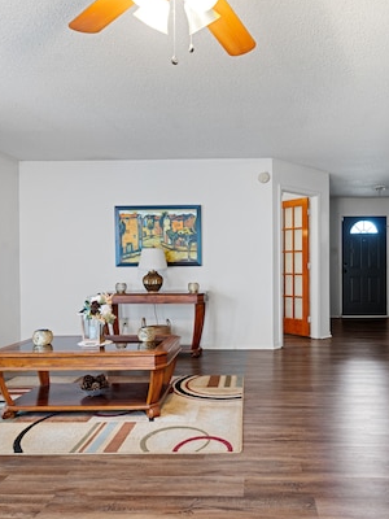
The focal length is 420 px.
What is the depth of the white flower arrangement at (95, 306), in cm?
319.3
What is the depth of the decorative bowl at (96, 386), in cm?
326.6
